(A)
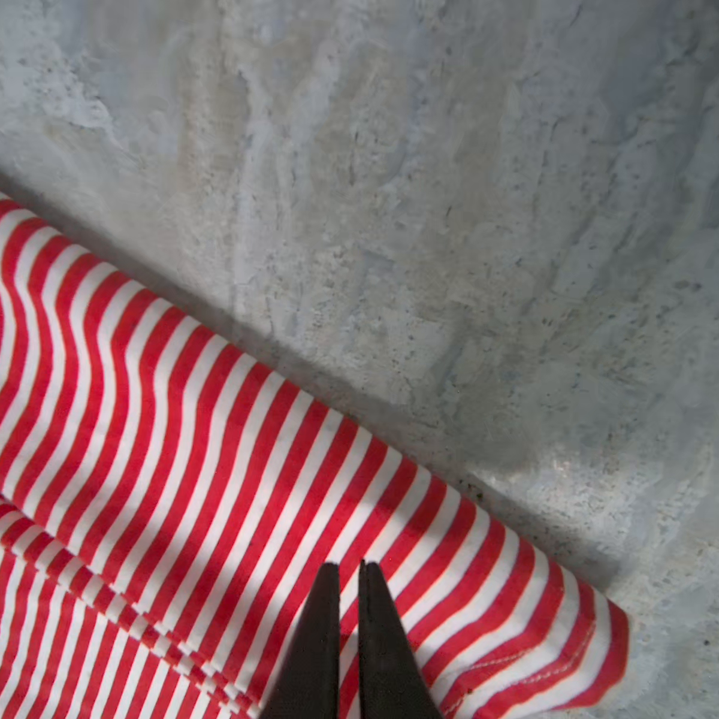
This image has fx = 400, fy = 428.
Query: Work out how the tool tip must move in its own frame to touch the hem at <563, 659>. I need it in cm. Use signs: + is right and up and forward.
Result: [5.7, -2.2, -0.3]
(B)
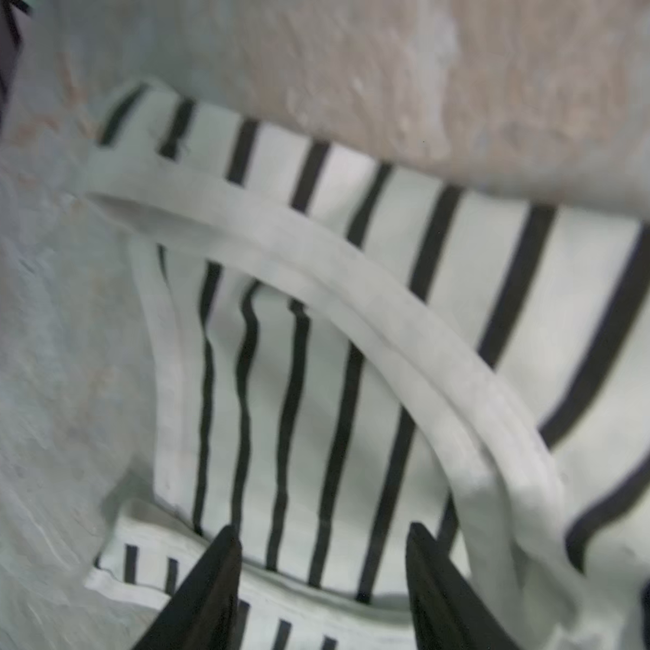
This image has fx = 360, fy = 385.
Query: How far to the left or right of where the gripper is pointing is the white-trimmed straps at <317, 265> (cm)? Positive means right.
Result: -0.2
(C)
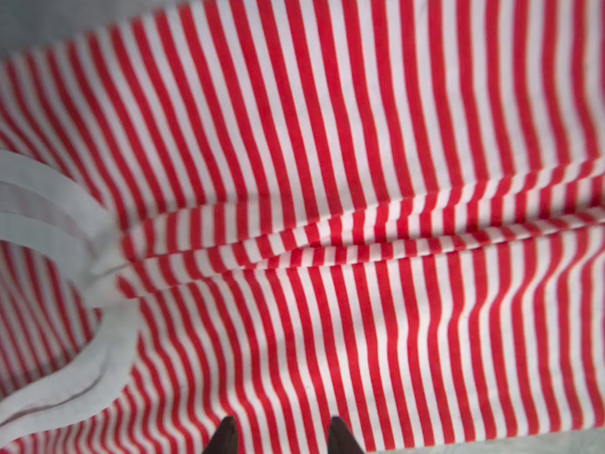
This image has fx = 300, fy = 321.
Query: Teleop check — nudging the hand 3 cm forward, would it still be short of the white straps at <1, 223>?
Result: Yes
